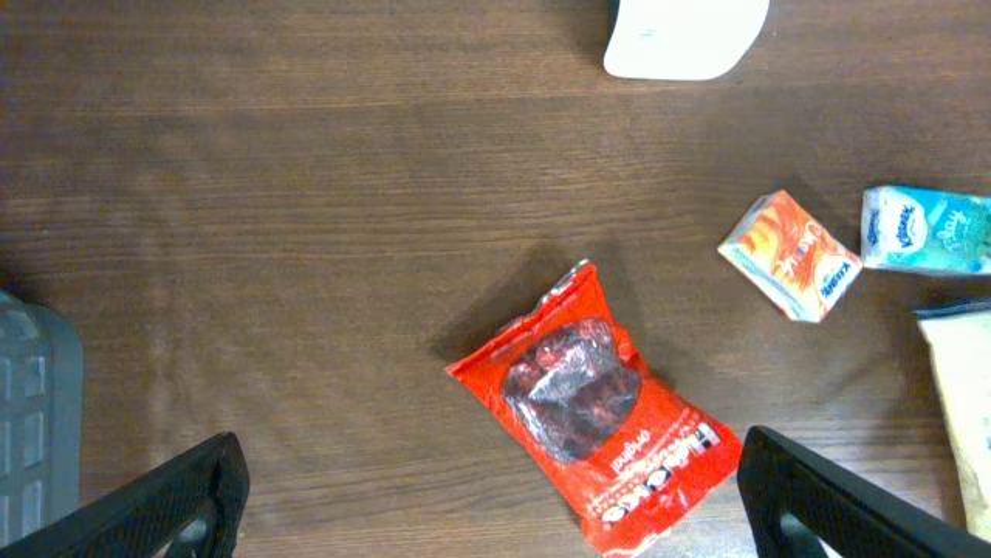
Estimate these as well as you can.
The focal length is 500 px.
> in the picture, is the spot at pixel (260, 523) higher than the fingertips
no
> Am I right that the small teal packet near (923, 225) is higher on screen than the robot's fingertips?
yes
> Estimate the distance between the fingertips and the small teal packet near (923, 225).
37.6cm
